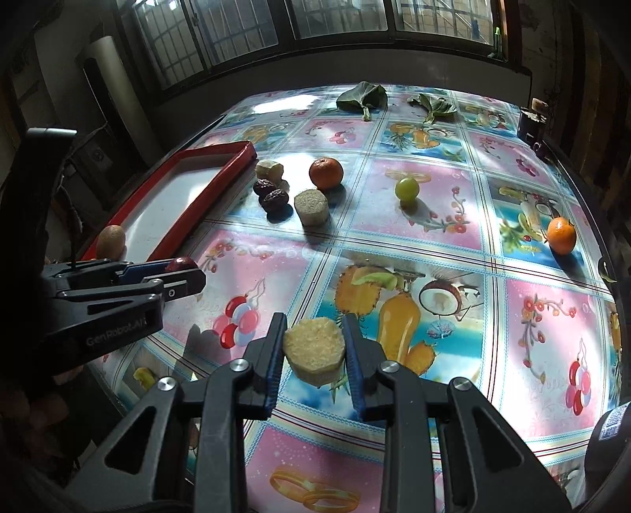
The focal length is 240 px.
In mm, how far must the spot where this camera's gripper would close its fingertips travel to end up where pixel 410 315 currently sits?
72

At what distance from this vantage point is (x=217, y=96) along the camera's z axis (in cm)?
126.7

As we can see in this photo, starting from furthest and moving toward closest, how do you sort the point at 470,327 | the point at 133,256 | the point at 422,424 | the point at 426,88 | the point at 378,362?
1. the point at 426,88
2. the point at 133,256
3. the point at 470,327
4. the point at 378,362
5. the point at 422,424

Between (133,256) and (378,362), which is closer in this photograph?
(378,362)

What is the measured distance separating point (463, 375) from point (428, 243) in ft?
0.366

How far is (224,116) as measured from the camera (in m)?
0.579

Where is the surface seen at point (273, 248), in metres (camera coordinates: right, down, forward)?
(-0.036, -0.011, 0.220)

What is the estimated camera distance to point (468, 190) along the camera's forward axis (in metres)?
0.218

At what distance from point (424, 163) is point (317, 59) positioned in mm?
1202

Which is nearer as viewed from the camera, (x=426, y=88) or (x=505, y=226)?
(x=505, y=226)

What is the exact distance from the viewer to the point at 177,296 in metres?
0.145

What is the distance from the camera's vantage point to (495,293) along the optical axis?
147 millimetres

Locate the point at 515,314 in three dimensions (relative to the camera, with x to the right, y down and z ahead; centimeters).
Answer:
(15.3, 4.1, 13.2)

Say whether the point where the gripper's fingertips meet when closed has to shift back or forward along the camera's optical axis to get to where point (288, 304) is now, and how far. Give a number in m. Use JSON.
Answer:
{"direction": "forward", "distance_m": 0.052}

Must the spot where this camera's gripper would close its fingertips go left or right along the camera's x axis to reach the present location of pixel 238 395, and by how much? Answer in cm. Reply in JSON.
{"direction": "left", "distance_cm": 2.5}

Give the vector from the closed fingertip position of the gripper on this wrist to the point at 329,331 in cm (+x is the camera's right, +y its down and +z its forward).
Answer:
(0.6, -0.5, -2.4)

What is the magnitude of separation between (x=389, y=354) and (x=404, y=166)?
8.63 inches

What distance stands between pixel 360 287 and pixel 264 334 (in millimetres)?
79

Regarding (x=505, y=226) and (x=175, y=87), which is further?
(x=175, y=87)

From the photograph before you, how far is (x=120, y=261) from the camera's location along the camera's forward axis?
144mm

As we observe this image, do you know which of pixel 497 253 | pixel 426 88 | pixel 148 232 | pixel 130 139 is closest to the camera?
pixel 497 253

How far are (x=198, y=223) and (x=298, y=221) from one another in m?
0.131

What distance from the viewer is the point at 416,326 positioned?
0.150 meters

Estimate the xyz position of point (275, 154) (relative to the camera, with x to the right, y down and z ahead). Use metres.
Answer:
(-0.056, -0.158, 0.337)

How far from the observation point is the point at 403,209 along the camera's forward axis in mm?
219

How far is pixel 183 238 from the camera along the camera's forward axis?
244 mm
